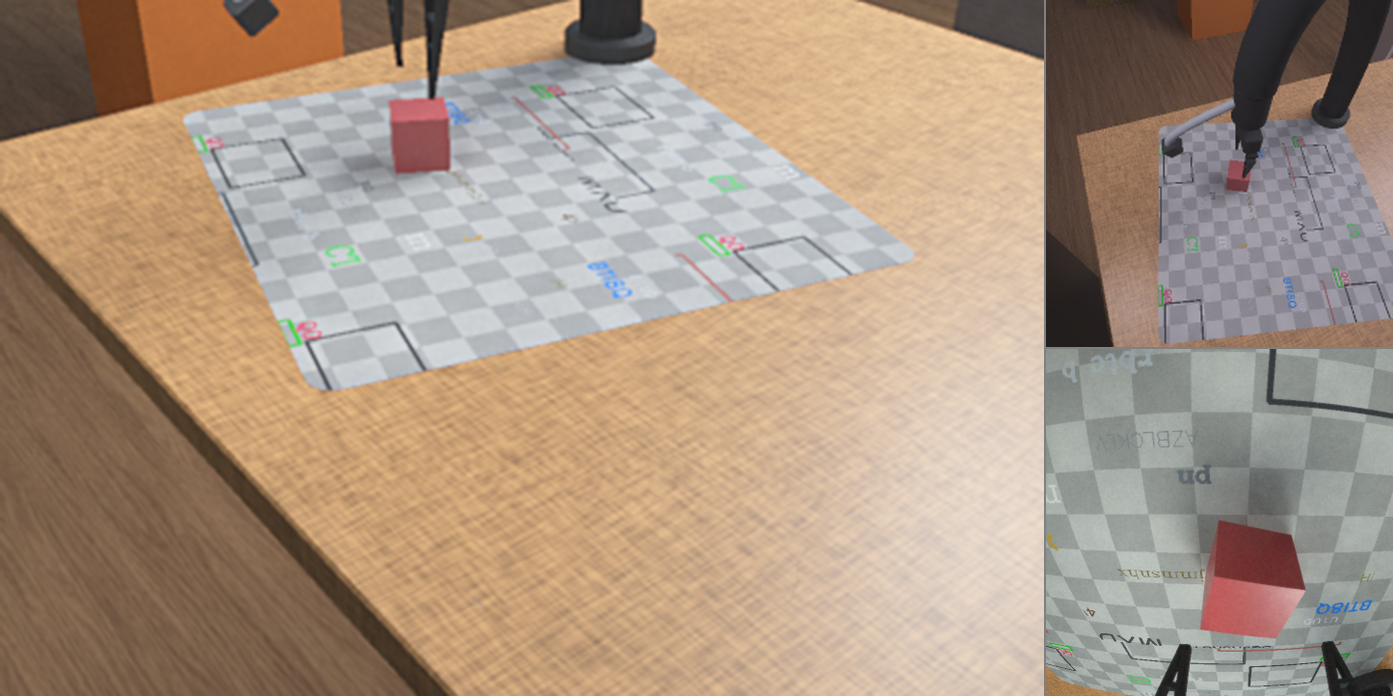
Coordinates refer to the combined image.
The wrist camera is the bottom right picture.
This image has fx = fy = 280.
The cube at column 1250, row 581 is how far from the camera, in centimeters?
12.2 cm from the camera.
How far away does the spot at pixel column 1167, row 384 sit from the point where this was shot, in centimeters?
It's 11.6 cm away.
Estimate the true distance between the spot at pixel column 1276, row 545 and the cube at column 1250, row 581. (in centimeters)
The distance is about 3.5 cm.
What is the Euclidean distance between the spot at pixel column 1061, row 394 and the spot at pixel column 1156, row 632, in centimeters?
Looks like 19.6 cm.
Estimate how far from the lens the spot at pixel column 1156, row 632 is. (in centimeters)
Looks like 22.7 cm.
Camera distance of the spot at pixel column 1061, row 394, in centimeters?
Depth: 11.8 cm.
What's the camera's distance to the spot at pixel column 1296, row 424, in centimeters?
Close to 12.3 cm.
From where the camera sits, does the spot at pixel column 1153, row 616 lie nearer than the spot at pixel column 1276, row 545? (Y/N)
N.
